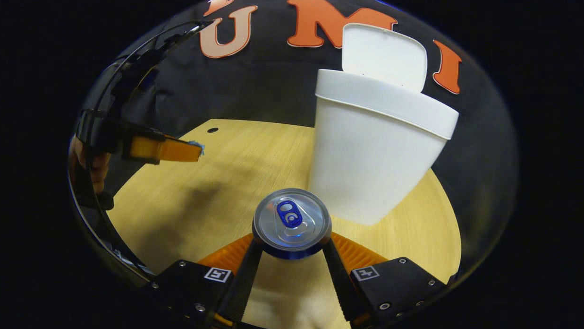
Operator: From where this photo was taken, how far away is the spot at (270, 211) in cm? Round it. Don't use digits.
Robot: eleven centimetres
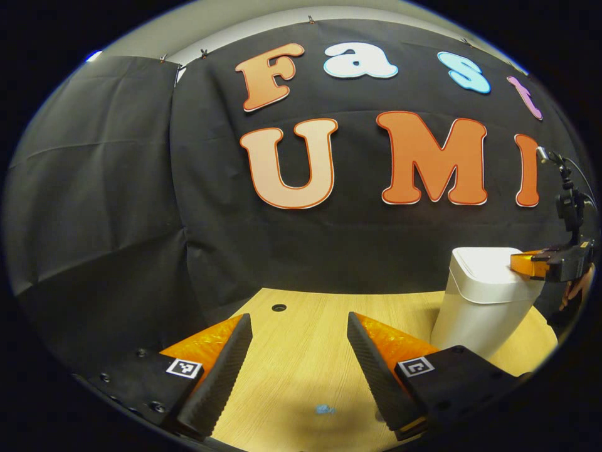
Operator: From where this photo was taken, how far away is the spot at (231, 280) in cm? Round it. Don't use digits.
Robot: sixty-nine centimetres
